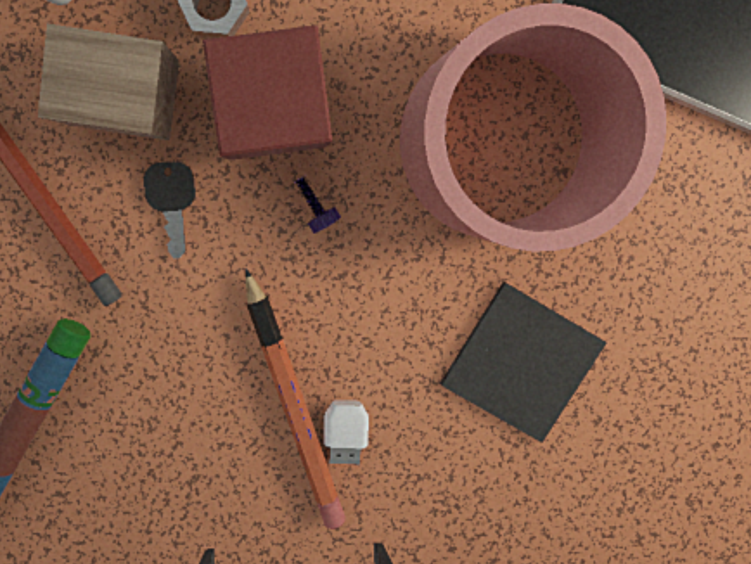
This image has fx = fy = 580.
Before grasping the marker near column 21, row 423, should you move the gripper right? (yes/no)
no

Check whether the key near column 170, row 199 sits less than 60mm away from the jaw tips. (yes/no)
no

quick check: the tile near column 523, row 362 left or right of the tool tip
right

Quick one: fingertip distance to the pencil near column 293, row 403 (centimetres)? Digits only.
10.0

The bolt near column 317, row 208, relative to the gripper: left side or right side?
right

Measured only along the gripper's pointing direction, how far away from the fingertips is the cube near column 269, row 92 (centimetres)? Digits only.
6.7

